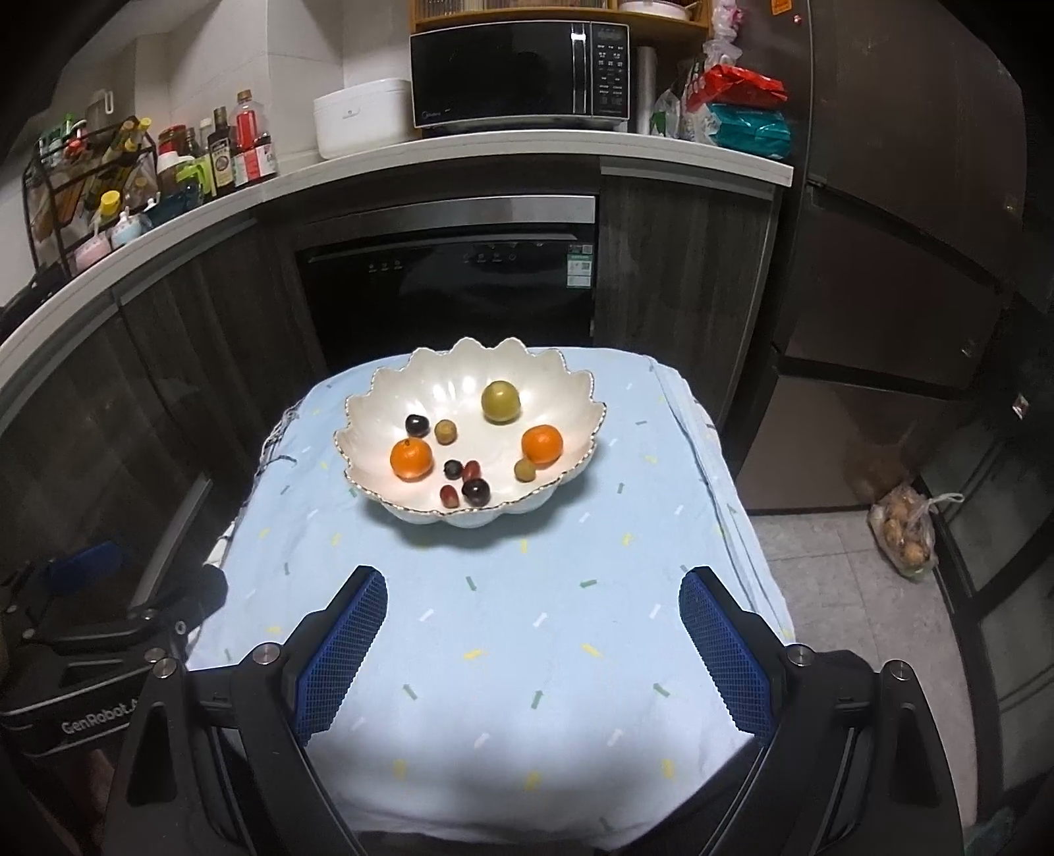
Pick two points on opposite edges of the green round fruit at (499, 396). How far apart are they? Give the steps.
Real size ≈ 5.1 cm
Opposite edges: (497, 381), (504, 424)
Apparent size = sqrt((504 - 497)^2 + (424 - 381)^2) = 44 px
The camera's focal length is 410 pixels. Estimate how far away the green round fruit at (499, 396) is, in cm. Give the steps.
Distance from the camera = focal length * real size / apparent size = 410 * 5.1 / 44 = 47.5 cm
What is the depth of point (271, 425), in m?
0.691
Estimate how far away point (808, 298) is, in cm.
54.5
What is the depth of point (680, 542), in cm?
35.6
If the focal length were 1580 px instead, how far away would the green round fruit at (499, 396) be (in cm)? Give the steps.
Distance from the camera = focal length * real size / apparent size = 1580 * 5.1 / 44 = 183.1 cm
